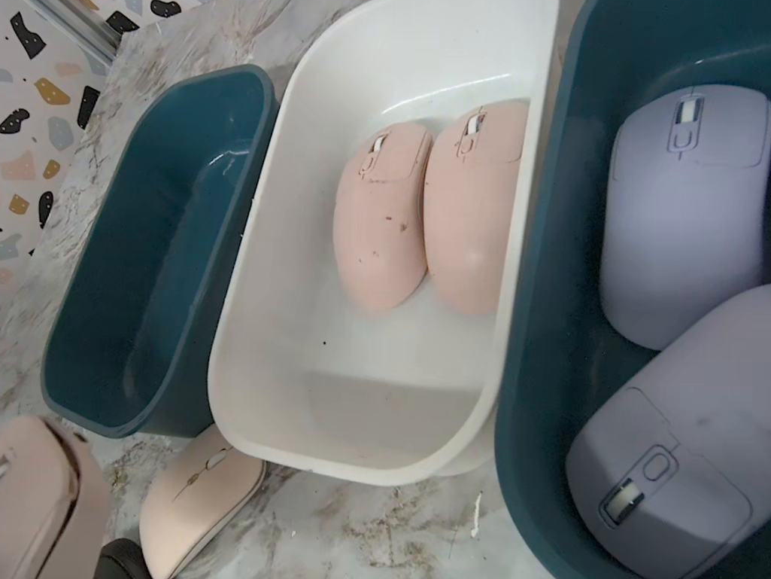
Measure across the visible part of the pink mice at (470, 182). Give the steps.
Physical span: about 10.0 cm
Edges: (451, 306), (482, 106)
Span in pixels = sqrt((482 - 451)^2 + (306 - 106)^2) = 202 px
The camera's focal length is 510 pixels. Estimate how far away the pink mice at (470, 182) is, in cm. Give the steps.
Depth = focal length * physical span / span in pixels = 510 * 10.0 / 202 = 25.2 cm
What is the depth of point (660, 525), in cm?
17.2
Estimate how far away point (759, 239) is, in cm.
19.1
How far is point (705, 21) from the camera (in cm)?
22.0
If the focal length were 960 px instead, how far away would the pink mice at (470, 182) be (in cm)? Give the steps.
Depth = focal length * physical span / span in pixels = 960 * 10.0 / 202 = 47.5 cm
